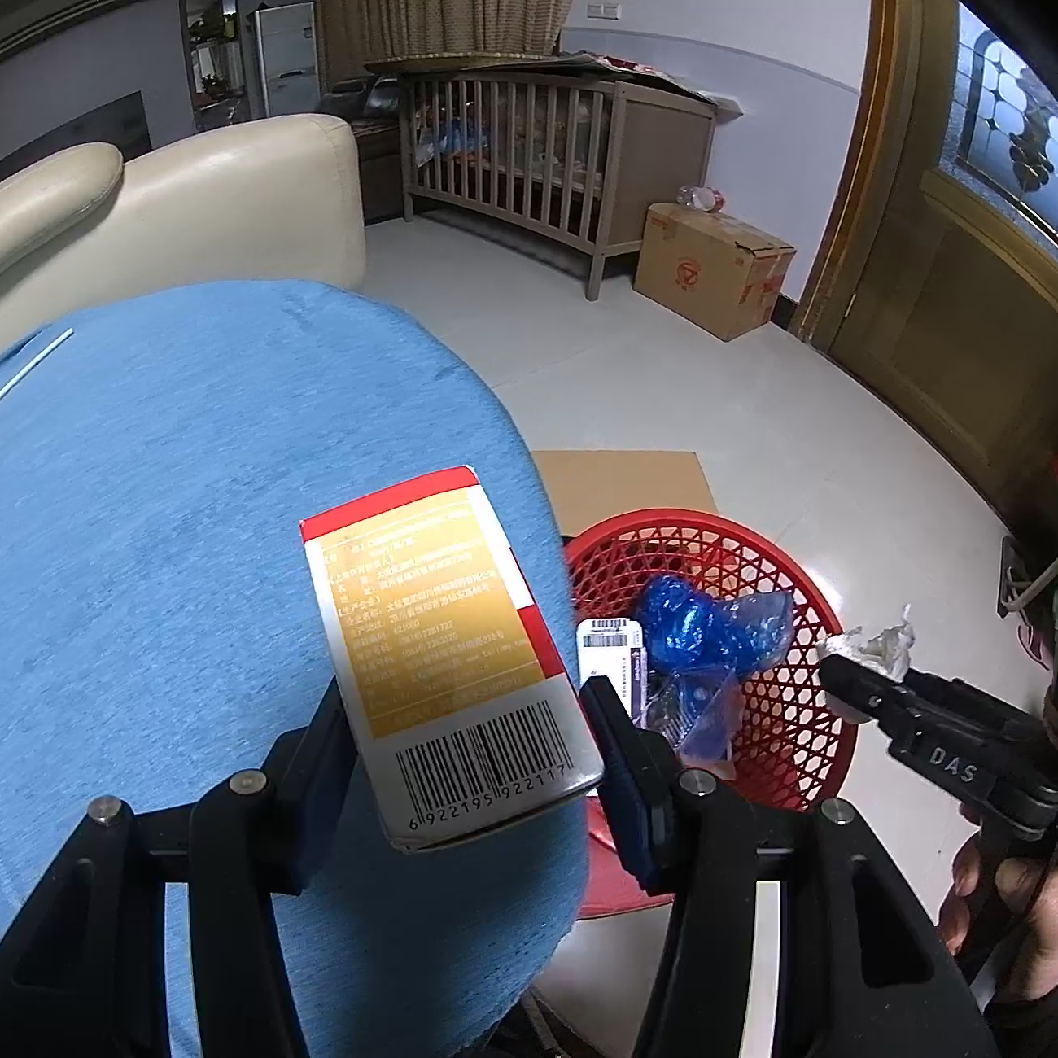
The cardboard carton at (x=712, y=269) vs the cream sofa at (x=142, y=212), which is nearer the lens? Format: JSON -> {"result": "cream sofa"}
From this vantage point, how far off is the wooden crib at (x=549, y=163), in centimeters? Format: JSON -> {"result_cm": 135.6}
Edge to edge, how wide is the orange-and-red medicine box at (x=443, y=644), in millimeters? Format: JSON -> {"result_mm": 42}
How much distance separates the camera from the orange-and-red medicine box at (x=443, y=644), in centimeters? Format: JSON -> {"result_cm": 9.6}
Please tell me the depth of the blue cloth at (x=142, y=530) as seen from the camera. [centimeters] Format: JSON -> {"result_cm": 26.5}
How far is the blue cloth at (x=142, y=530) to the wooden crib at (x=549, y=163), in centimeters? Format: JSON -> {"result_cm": 183.0}
